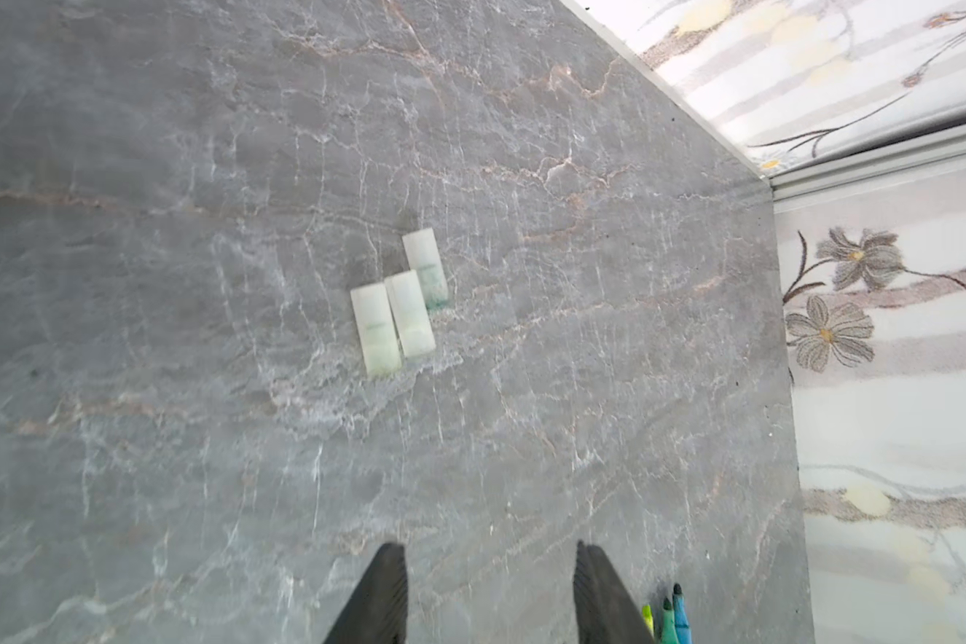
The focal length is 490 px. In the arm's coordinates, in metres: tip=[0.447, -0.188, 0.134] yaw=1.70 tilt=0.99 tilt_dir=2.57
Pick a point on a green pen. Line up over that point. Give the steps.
Green pen: pixel (670, 625)
Where the gripper would land: (253, 494)
Gap right in the picture ≈ 0.289 m
Gap up in the picture ≈ -0.111 m
Picture right, in the arm's axes = (cos(yaw), sin(yaw)) = (cos(1.70), sin(1.70)) = (-0.129, 0.992)
Picture up, in the arm's axes = (-sin(yaw), cos(yaw)) = (-0.992, -0.129)
Move = gap right * picture right + gap up * picture up = 0.289 * (-0.129, 0.992) + (-0.111) * (-0.992, -0.129) = (0.073, 0.301) m
New position = tip + move = (0.447, -0.188) + (0.073, 0.301) = (0.520, 0.113) m
Length of the move = sqrt(0.073^2 + 0.301^2) = 0.310 m
Lined up before the move (within 0.02 m)? 0.310 >= 0.02, so no
